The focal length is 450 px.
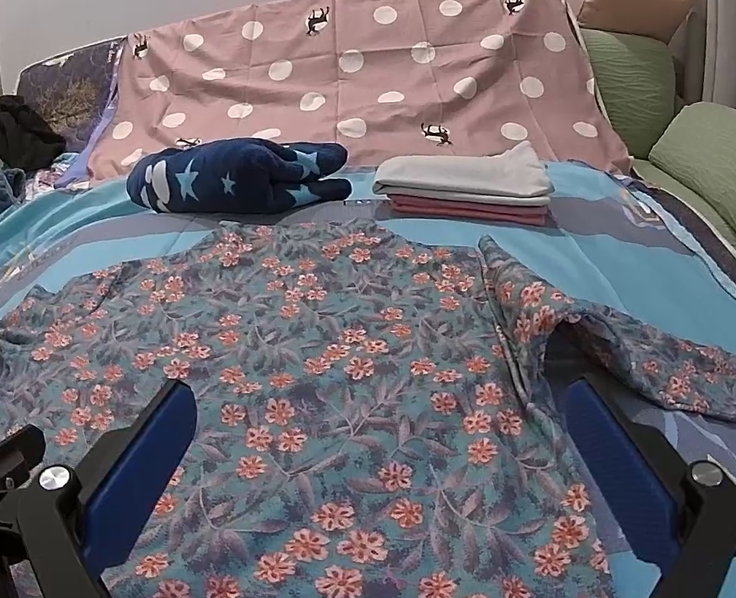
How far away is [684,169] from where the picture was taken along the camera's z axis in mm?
917

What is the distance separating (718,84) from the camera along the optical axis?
3.200 ft

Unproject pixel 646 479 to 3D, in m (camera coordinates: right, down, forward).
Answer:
(0.052, 0.036, 0.068)

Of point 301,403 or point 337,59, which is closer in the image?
point 301,403

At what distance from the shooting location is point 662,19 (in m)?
0.996

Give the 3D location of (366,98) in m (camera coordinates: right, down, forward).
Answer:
(-0.006, -0.515, 1.076)

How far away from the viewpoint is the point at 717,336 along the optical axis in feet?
1.232

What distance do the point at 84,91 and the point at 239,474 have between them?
1491 millimetres

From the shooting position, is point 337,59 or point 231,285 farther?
point 337,59

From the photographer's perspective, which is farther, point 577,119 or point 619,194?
point 577,119

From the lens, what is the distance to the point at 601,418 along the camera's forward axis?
9.1 cm

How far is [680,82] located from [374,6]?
108.1 centimetres

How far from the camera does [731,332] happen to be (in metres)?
0.385

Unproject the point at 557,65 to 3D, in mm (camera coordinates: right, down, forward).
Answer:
(540, -654, 1068)

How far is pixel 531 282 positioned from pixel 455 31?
1114 millimetres

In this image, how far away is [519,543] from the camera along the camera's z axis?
0.191m

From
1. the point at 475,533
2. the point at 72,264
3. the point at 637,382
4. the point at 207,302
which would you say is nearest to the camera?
the point at 475,533

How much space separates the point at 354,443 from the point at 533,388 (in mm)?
118

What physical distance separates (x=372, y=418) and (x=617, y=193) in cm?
64.6

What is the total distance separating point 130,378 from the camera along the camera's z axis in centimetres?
30.8

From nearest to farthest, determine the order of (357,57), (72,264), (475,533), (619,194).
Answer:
(475,533) → (72,264) → (619,194) → (357,57)

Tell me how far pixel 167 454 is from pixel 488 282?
0.333 meters

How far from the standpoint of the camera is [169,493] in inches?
8.73
